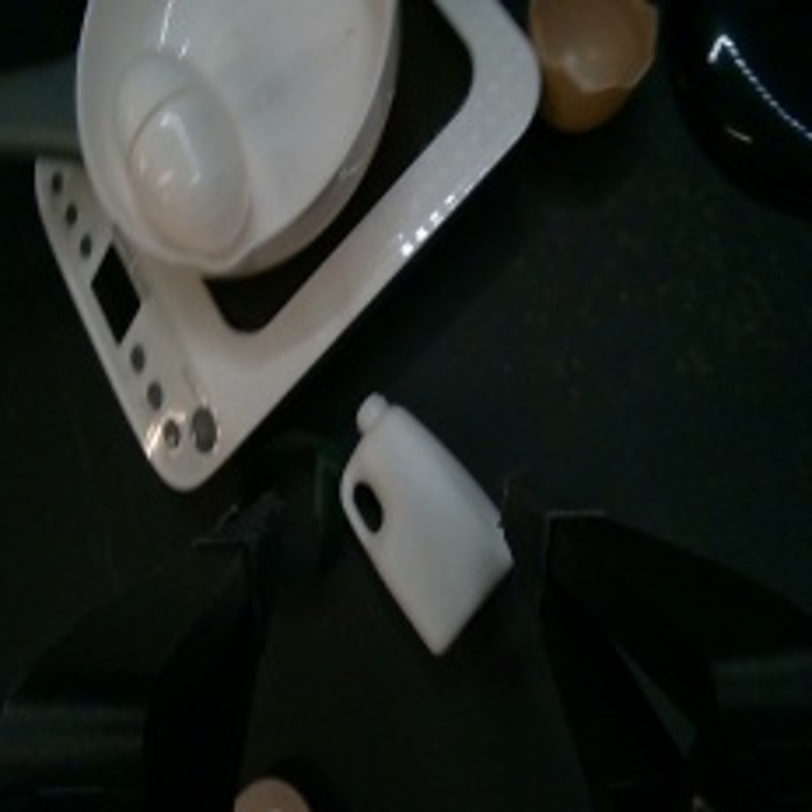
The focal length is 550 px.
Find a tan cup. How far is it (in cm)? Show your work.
Position in the image: (600, 47)
Edge pixels: (540, 66), (649, 66)
Size in pixels = 649 - 540 = 109 px
Physical size ~ 3.8 cm
Depth = focal length * physical size / size in pixels = 550 * 3.8 / 109 = 19.2 cm
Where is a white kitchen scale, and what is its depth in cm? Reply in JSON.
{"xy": [239, 383], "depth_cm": 20.7}
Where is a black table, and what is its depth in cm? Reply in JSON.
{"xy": [666, 320], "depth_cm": 20.1}
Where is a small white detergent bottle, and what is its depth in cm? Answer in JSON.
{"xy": [425, 523], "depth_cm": 19.2}
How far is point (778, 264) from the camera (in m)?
0.193
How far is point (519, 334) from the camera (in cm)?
21.5
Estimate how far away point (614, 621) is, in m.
0.094
